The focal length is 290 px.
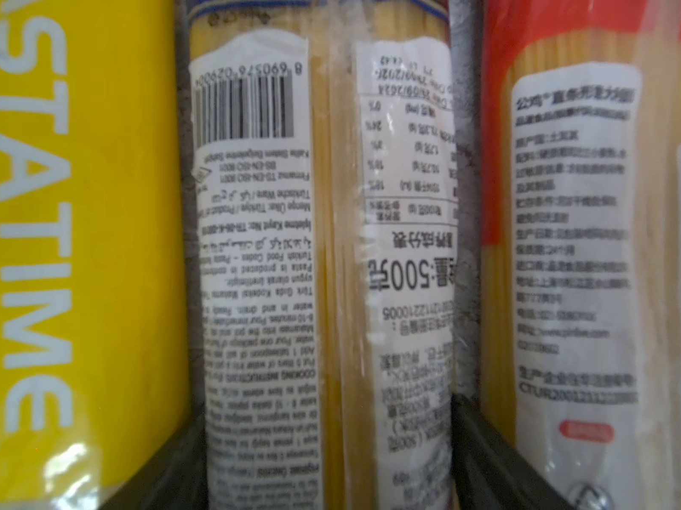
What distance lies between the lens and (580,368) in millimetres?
84

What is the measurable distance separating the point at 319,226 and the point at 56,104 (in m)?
0.07

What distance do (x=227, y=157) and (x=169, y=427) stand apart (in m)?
0.07

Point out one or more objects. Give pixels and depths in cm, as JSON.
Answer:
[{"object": "red-ended bag", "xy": [577, 221], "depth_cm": 8.5}, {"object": "dark-blue-ended bag", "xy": [320, 264], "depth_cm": 7.6}]

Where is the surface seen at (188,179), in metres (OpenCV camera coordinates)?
(-0.053, -0.025, 0.098)

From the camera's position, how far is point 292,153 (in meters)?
0.08

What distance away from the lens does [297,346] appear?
0.07 metres

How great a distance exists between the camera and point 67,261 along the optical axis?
0.07 metres

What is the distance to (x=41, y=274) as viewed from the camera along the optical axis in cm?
6.9

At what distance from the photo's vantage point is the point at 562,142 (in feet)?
0.28

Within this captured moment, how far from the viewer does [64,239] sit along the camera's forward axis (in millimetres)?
70

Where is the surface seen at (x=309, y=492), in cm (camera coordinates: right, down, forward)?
(-0.8, 5.6, 7.3)

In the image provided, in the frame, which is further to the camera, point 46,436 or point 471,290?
point 471,290

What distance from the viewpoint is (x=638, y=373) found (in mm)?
84

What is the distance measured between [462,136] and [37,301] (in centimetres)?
14.2

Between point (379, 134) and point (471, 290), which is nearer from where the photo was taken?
point (379, 134)

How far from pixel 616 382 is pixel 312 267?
9.0 centimetres

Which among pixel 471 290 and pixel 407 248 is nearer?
pixel 407 248
